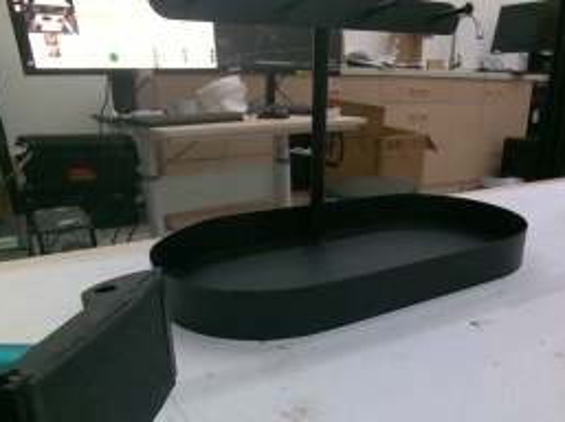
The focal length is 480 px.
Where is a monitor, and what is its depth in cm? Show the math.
Position in the image: (78, 36)
Endpoints: (16, 37), (214, 37)
Apparent size = 214 - 16 = 198 px
True size ≈ 58.2 cm
Distance from the camera = focal length × true size / apparent size = 480 × 58.2 / 198 = 141.1 cm
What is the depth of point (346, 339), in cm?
26.7
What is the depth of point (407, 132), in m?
2.418
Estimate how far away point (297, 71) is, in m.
1.943
